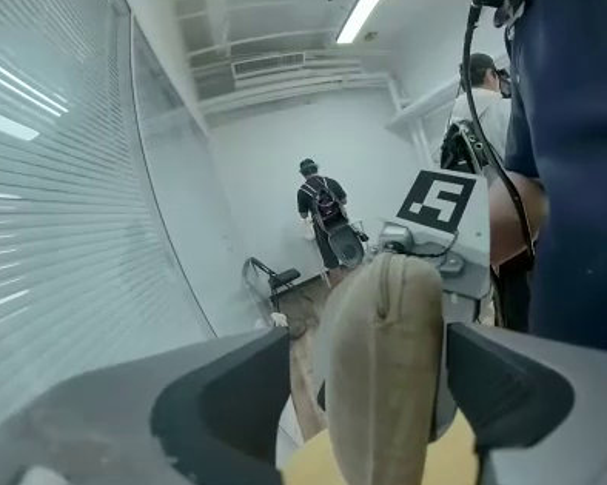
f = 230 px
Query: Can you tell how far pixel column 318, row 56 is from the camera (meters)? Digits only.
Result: 2.650
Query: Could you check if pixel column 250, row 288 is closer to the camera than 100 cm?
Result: No.
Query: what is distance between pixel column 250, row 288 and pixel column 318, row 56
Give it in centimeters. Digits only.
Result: 307.9
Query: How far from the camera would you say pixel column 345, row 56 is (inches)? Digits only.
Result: 108.2
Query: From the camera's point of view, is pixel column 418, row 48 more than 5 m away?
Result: No.
